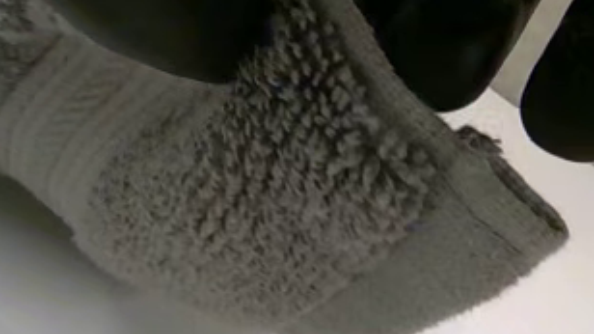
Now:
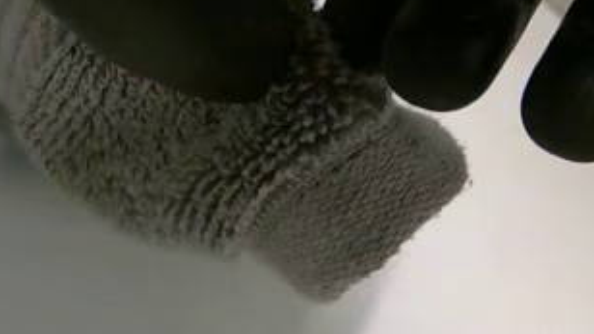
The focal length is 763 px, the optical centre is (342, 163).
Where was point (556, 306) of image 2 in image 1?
out of view
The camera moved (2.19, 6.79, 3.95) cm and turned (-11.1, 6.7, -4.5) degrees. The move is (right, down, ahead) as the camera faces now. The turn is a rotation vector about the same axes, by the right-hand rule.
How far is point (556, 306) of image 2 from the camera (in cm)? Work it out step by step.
Same point in image 1: out of view, so can't triangulate
Estimated depth ≈ 32.7 cm
